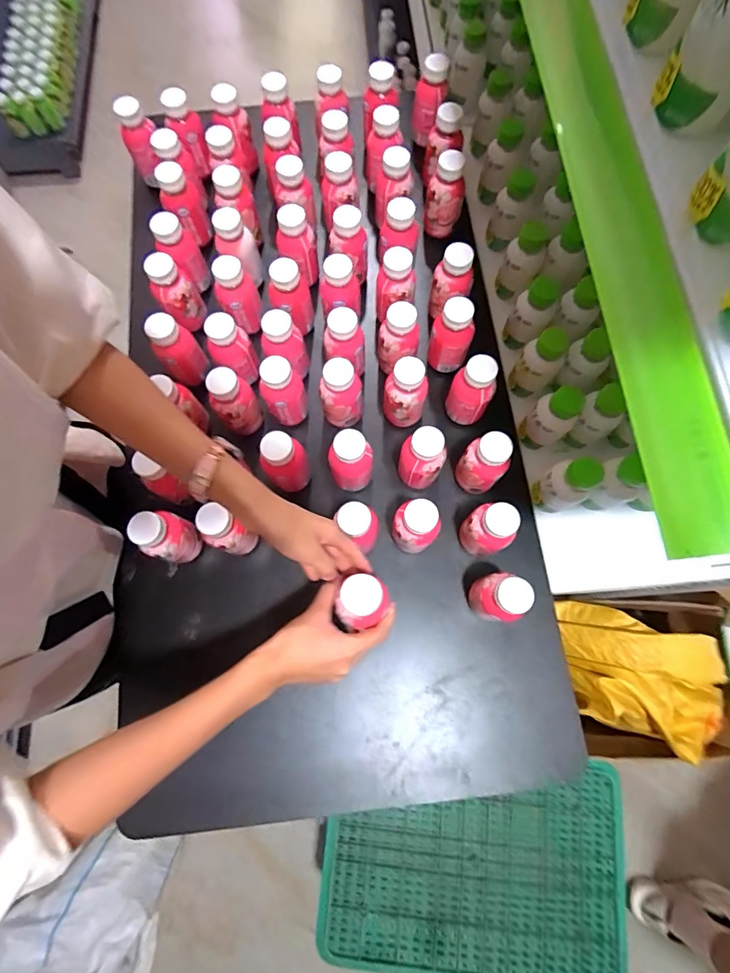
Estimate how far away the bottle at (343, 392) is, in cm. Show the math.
Edge pixels: (339, 357), (342, 428)
True size ≈ 9.8 cm
Apparent size = √((342 − 339)² + (428 − 357)²) = 71 px
Focal length ≈ 460 px
Distance = focal length × true size / apparent size = 460 × 9.8 / 71 = 63.5 cm
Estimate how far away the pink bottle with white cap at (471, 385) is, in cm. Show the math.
Edge pixels: (487, 354), (456, 425)
True size ≈ 10.6 cm
Apparent size = √((487 − 456)² + (425 − 354)²) = 77 px
Distance = focal length × true size / apparent size = 460 × 10.6 / 77 = 63.3 cm
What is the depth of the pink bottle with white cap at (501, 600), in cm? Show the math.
Edge pixels: (467, 597), (535, 597)
True size ≈ 8.5 cm
Apparent size = 535 − 467 = 68 px
Distance = focal length × true size / apparent size = 460 × 8.5 / 68 = 57.5 cm
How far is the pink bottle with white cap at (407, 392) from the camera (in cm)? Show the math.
Edge pixels: (408, 356), (403, 428)
True size ≈ 10.0 cm
Apparent size = √((408 − 403)² + (428 − 356)²) = 72 px
Distance = focal length × true size / apparent size = 460 × 10.0 / 72 = 63.9 cm
